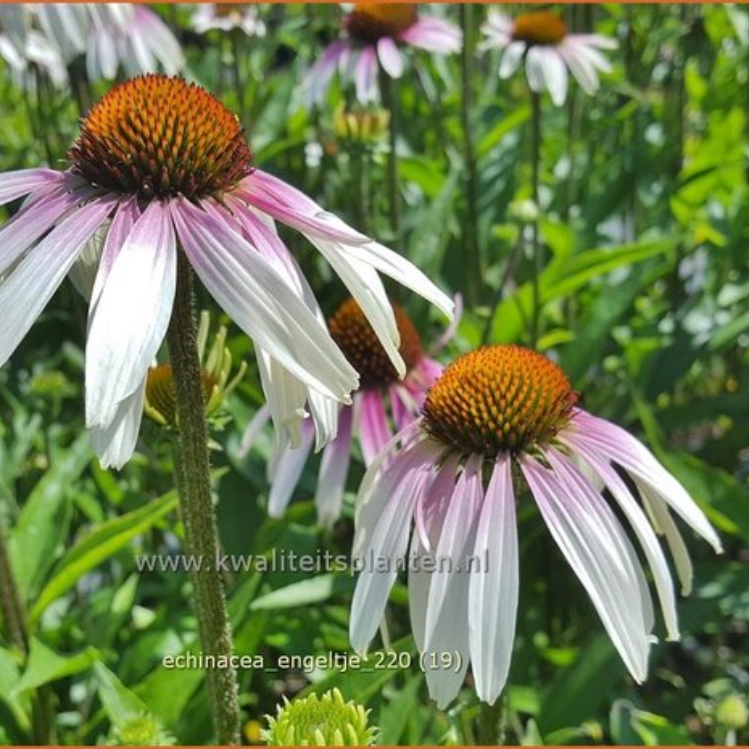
How far away does the flower stem at pixel x=202, y=509 sit from the point where this was shot in millimetres? Digits only.
297
I want to know how far the point at x=99, y=129 is from the pink-tinged petal at pixel x=495, y=585. Answer in millimetres. Digits only.
114
Depth to the pink-tinged petal at pixel x=495, y=585, please. Answer in millimetres. Digits only.
292
